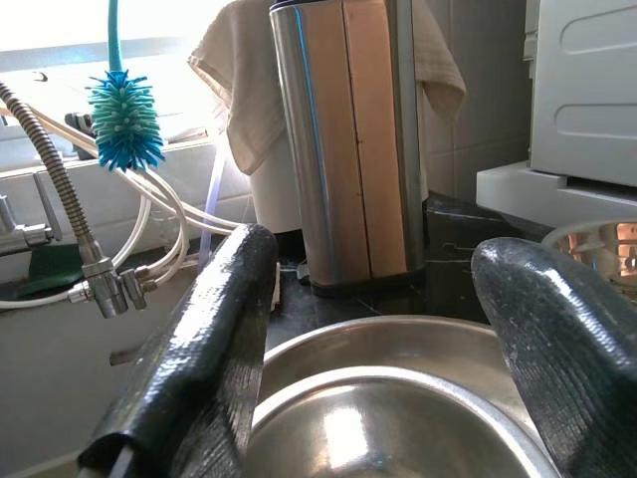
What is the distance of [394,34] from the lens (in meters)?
0.31

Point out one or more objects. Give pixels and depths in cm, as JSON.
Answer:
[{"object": "tall steel canister", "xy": [349, 149], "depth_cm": 32.9}]

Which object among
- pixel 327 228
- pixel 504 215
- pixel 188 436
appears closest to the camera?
pixel 188 436

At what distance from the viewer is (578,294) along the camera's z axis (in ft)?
0.22

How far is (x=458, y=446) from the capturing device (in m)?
0.17

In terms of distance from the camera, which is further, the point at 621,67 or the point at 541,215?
the point at 541,215

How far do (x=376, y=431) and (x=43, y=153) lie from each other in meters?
0.35

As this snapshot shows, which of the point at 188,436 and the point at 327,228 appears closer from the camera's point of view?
the point at 188,436

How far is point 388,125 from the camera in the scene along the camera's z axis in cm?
32.7

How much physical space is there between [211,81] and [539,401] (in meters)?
0.43

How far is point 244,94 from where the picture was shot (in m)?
0.39

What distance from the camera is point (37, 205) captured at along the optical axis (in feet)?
1.50

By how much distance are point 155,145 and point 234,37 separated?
0.427ft

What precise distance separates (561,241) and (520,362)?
25.0cm

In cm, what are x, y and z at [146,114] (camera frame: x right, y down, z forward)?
(-15.7, -10.8, 35.8)

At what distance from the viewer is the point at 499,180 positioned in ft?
1.85

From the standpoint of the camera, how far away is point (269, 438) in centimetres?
18.2

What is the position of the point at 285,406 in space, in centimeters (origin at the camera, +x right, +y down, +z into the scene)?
(-1.7, 8.5, 19.4)
